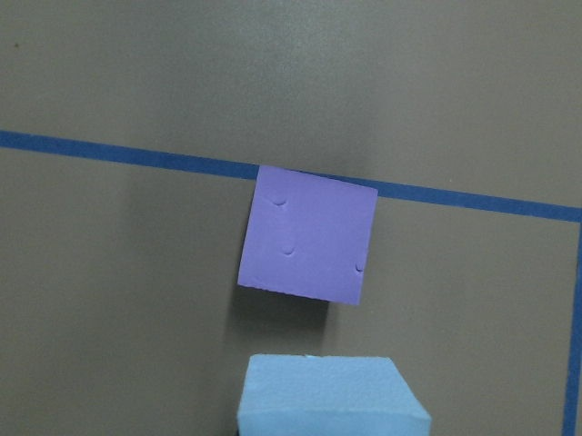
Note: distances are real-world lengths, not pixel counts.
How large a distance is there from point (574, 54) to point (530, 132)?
0.205ft

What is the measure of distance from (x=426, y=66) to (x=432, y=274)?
13.1 cm

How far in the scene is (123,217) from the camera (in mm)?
242

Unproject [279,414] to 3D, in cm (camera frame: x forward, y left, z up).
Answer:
(12.9, 0.4, -6.1)

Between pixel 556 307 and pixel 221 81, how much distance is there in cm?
25.5

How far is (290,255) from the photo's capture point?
7.52 inches

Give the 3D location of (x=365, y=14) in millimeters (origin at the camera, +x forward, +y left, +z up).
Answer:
(262, -46, 126)

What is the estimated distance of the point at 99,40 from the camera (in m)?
0.244

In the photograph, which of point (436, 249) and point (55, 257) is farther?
point (436, 249)

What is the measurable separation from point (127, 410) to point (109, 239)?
0.321 feet

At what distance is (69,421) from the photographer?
23.4 cm

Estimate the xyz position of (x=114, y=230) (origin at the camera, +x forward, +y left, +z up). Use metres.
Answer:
(0.241, 0.102, -0.008)

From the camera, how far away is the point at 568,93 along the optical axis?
27.6 centimetres

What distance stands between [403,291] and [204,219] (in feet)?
0.422

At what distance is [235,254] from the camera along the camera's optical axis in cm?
24.8

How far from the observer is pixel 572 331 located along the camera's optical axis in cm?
26.9

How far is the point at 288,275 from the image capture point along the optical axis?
191 millimetres

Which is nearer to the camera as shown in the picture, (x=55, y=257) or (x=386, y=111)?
(x=55, y=257)

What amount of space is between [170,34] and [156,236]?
4.72 inches

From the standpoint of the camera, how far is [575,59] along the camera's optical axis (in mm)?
277
